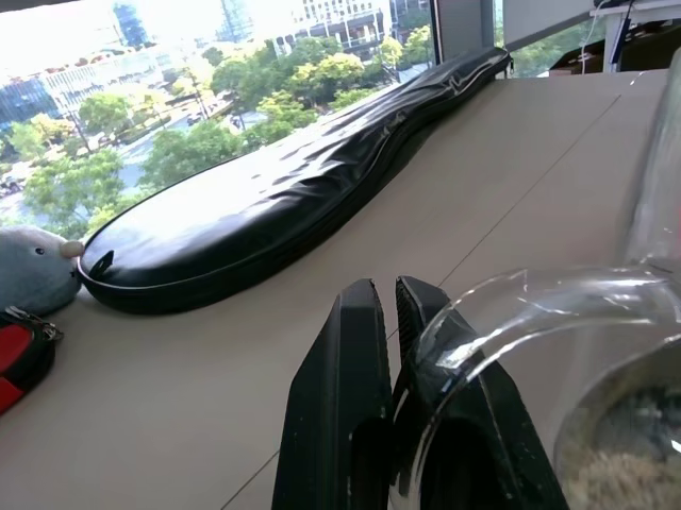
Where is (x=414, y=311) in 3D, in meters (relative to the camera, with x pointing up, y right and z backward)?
(-0.012, 0.013, -0.083)

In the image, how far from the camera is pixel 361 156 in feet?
1.307

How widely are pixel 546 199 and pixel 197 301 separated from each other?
27.1 centimetres

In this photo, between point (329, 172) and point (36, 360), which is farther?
point (329, 172)

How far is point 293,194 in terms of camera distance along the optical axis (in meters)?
0.347

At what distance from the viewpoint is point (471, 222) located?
12.66 inches

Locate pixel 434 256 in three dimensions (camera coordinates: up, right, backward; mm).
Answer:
(-3, 60, -292)

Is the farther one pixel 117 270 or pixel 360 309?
pixel 117 270

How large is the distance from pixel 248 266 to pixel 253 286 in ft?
0.053

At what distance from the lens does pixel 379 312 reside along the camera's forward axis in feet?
0.254

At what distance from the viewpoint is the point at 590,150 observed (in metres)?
0.387

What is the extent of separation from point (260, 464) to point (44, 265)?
26.2cm

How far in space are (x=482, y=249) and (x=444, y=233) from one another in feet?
0.118

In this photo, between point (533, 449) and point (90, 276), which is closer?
point (533, 449)

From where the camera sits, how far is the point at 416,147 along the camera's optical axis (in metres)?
0.469

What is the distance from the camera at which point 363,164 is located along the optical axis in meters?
0.392

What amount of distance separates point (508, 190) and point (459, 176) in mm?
51

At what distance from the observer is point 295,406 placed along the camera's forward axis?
0.207ft

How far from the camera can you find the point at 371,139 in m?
0.418

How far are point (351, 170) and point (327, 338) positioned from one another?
1.044 ft

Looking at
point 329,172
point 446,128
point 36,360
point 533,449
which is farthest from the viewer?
point 446,128

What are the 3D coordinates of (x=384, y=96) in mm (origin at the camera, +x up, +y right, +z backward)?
(219, 50, -586)

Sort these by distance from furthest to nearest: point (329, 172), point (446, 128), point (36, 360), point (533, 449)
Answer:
1. point (446, 128)
2. point (329, 172)
3. point (36, 360)
4. point (533, 449)
